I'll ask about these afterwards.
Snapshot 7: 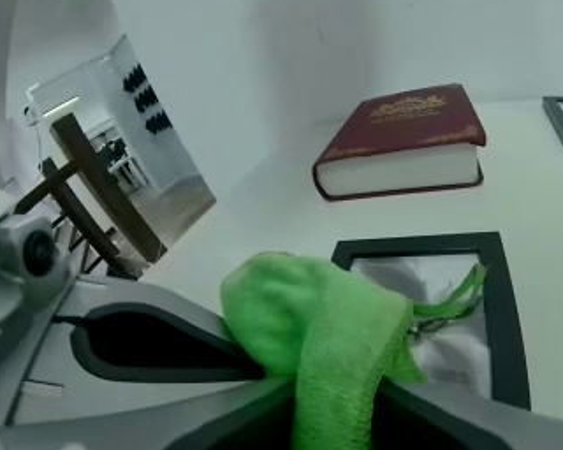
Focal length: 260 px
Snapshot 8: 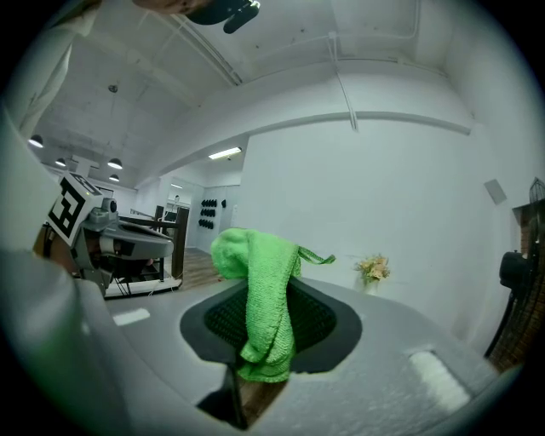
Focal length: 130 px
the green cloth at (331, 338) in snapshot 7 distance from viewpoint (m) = 0.094
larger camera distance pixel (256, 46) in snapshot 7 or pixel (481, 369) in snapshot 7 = pixel (256, 46) in snapshot 7
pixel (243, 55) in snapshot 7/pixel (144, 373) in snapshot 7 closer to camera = pixel (144, 373) in snapshot 7
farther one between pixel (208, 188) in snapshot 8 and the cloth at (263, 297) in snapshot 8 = pixel (208, 188) in snapshot 8
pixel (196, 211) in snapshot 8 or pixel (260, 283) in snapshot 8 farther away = pixel (196, 211) in snapshot 8
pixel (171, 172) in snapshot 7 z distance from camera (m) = 5.019
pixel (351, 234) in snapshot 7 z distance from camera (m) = 0.219
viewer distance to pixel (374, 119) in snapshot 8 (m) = 0.750
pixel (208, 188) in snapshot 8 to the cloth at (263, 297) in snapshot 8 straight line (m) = 5.688
